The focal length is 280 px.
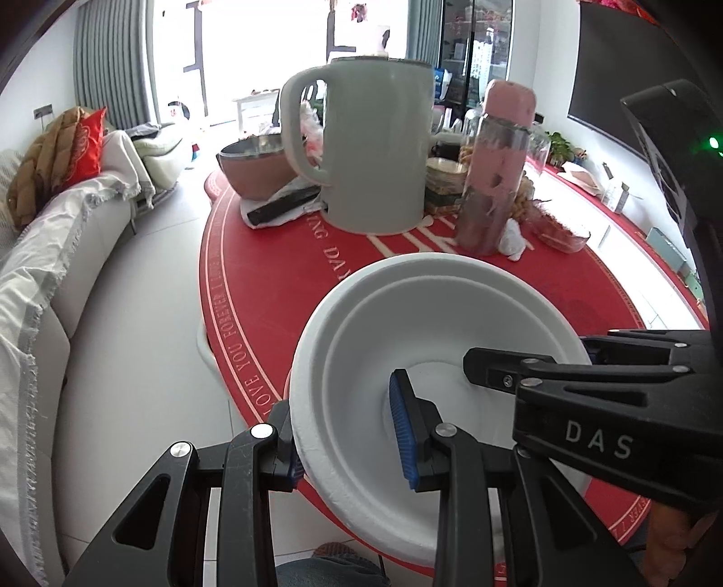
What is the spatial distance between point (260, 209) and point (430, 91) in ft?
0.94

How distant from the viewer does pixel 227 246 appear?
339 millimetres

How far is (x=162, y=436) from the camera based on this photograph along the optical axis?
56.0 centimetres

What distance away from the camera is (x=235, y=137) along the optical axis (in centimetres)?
248.2

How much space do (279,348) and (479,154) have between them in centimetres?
29.7

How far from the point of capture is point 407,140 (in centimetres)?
29.3

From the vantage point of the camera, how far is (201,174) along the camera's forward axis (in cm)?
172.3

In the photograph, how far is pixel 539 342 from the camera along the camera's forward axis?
0.11m

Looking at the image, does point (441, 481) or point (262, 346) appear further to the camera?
point (262, 346)

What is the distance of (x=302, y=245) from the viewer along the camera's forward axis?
13.37 inches

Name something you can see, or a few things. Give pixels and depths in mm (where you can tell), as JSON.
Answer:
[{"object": "round red table", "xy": [270, 289], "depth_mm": 285}, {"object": "white sofa", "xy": [59, 252]}, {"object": "clear container", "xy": [561, 225]}, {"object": "pale green kettle", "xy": [374, 144], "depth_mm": 288}, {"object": "metal bowl", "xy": [257, 166], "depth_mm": 358}, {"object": "black remote", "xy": [284, 206], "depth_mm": 378}]

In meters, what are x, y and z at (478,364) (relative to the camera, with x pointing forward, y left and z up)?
(0.124, -0.060, -0.027)

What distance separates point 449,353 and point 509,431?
5.3 cm

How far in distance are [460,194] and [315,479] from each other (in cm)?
42.3

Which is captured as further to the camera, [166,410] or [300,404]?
[166,410]

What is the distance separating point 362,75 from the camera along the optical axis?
23.0 cm

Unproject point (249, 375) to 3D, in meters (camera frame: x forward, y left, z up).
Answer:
(0.216, 0.088, -0.056)

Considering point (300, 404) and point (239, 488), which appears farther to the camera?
point (300, 404)
